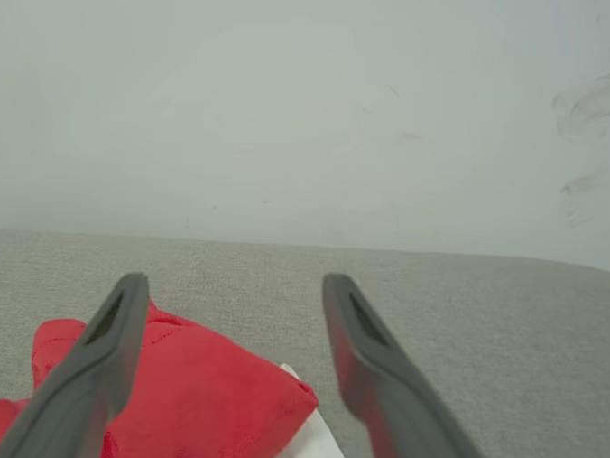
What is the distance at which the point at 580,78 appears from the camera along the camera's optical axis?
0.524 m

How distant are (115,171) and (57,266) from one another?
23.2 cm

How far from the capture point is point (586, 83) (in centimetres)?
52.7

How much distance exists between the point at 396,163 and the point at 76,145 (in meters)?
0.402

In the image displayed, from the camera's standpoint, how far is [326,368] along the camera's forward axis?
0.885 ft

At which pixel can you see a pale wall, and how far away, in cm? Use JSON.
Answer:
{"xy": [234, 75], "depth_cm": 51.2}

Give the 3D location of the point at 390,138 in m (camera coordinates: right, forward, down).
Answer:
(0.097, 0.547, -0.105)

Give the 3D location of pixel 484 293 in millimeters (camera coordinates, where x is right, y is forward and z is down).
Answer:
(142, 377, 52)

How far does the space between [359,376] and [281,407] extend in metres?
0.127

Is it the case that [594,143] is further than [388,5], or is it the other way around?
[594,143]

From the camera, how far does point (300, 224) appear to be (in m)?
0.589

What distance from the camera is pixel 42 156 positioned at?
1.776 feet

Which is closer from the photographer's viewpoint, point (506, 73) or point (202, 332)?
point (202, 332)

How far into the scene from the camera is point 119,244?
40.3 cm

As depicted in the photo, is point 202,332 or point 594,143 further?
point 594,143

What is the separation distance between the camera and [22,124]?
1.716 ft

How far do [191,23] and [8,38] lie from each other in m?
0.224

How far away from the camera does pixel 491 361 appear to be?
0.297m
